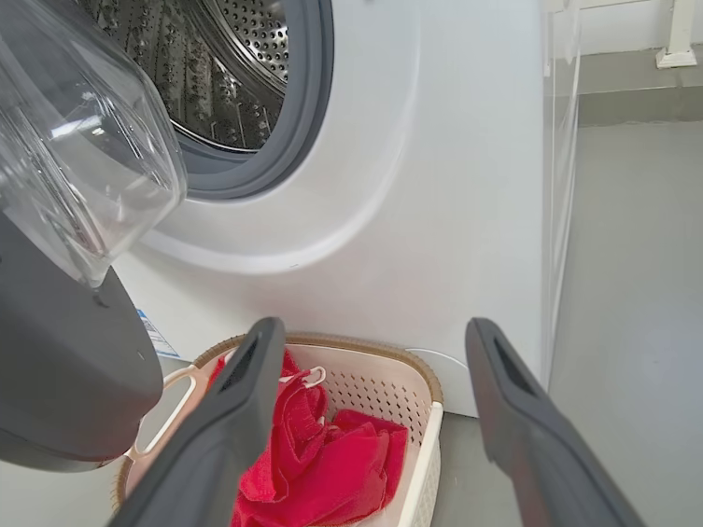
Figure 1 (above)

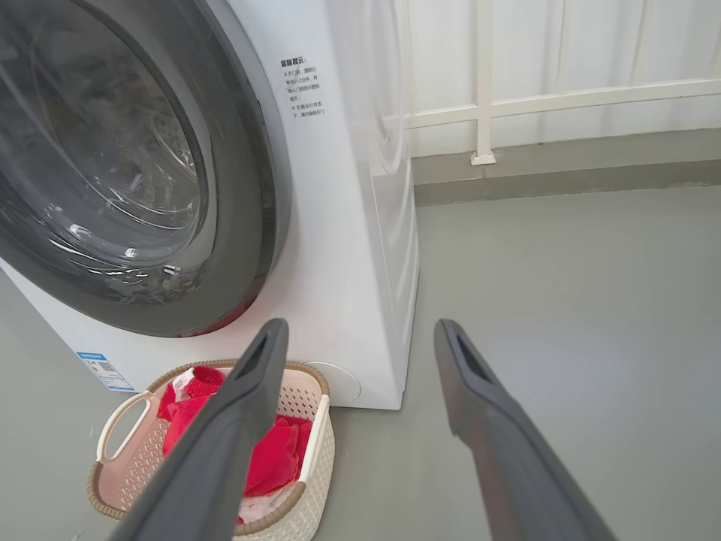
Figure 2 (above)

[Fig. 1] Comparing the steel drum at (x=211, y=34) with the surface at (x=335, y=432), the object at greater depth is the steel drum at (x=211, y=34).
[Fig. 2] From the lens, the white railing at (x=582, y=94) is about 116.5 centimetres away.
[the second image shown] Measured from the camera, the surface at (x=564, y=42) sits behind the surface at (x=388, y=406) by 51.8 centimetres.
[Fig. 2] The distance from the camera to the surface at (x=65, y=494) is 59.1 centimetres.
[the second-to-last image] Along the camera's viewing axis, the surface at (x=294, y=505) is 41.2 centimetres out.
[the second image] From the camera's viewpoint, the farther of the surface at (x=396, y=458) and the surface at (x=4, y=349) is the surface at (x=4, y=349).
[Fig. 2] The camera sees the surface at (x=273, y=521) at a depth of 35.7 centimetres.
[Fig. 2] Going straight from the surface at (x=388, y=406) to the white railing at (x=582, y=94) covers 113.6 centimetres.
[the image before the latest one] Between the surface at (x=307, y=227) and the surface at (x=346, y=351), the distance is 14.7 centimetres.
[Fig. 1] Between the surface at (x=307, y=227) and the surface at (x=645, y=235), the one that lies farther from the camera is the surface at (x=645, y=235).
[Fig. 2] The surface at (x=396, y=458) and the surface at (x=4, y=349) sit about 123.1 centimetres from each other.
